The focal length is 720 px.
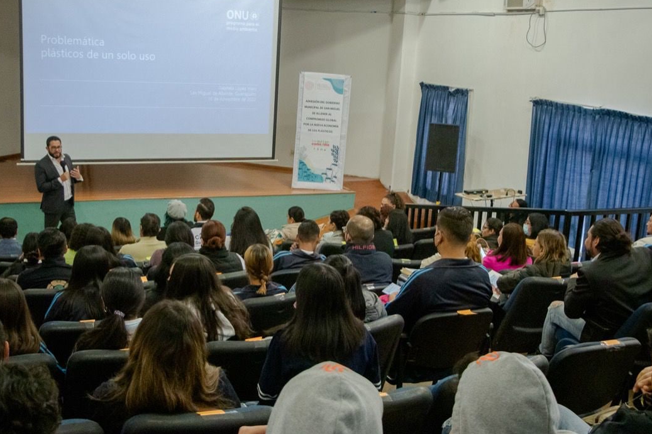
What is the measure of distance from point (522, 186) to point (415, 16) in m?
3.47

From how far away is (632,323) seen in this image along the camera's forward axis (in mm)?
3426

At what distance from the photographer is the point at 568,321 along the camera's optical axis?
12.5 feet

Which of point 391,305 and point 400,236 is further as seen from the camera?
point 400,236

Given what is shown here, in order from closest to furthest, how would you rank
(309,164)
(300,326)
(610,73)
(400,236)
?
(300,326) < (400,236) < (610,73) < (309,164)

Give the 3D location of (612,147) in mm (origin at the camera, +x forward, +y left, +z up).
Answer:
(7740, -3050, 737)

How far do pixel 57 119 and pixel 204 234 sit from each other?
4.80 meters

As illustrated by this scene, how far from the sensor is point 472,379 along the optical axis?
1.51 m

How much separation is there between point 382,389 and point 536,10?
6600 millimetres

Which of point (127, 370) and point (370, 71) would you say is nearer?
point (127, 370)

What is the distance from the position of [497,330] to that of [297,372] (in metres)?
1.90

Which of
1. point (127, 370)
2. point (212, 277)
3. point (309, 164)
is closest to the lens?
point (127, 370)

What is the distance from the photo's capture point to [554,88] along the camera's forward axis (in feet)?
28.7

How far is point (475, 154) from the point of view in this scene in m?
10.4

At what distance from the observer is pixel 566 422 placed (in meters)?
2.17

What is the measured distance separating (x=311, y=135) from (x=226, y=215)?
1566 mm

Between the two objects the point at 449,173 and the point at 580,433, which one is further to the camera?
the point at 449,173

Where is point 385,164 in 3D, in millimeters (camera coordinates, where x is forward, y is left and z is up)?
(12034, -985, 882)

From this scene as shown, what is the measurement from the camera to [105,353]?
8.42 feet

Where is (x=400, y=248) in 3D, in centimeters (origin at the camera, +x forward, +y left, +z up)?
(572, -59, -25)

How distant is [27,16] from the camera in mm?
7928

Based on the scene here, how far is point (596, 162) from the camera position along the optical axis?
26.4 feet

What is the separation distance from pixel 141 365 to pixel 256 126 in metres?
7.49
